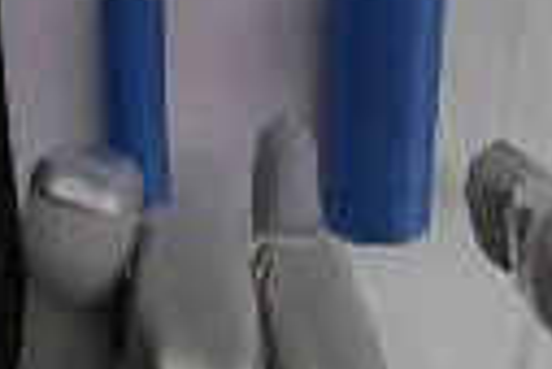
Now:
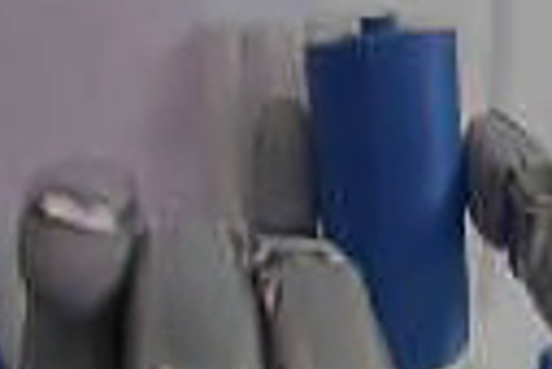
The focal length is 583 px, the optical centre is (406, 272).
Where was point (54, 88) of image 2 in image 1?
out of view
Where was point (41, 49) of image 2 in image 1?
out of view
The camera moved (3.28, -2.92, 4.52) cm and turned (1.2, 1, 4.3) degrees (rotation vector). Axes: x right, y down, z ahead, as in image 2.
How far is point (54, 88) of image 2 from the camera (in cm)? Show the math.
Match in image 1: out of view, so can't triangulate
Estimated depth ~ 10.1 cm
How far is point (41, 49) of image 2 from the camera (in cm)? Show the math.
Match in image 1: out of view, so can't triangulate
Estimated depth ~ 9.7 cm
